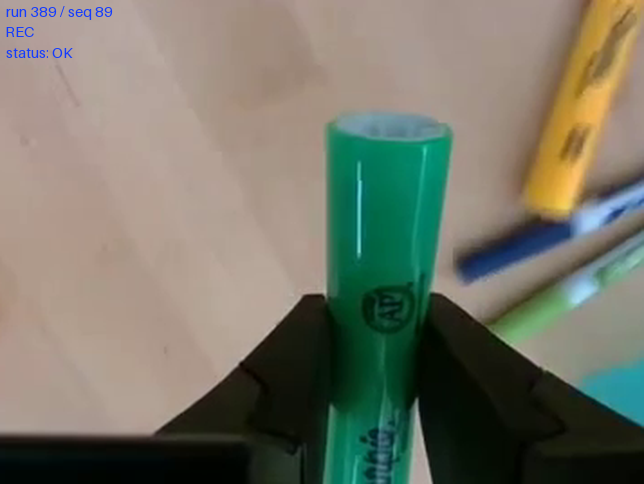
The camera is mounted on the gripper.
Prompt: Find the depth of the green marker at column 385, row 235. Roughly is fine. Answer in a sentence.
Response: I'd say 0.08 m.

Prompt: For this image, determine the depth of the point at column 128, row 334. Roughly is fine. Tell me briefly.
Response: 0.23 m or so.

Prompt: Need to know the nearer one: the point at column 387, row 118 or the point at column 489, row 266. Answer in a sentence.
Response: The point at column 387, row 118 is nearer.

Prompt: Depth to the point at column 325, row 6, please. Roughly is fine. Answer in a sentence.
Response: I'd say 0.20 m.

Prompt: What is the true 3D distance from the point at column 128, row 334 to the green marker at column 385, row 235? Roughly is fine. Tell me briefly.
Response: 0.18 m or so.

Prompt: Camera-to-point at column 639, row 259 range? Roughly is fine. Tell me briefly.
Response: Around 0.23 m.

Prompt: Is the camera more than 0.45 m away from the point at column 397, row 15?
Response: nope

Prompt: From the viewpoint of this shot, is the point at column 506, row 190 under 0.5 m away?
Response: yep

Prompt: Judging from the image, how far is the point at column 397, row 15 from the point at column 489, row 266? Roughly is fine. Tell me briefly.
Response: About 0.10 m, straight-line.

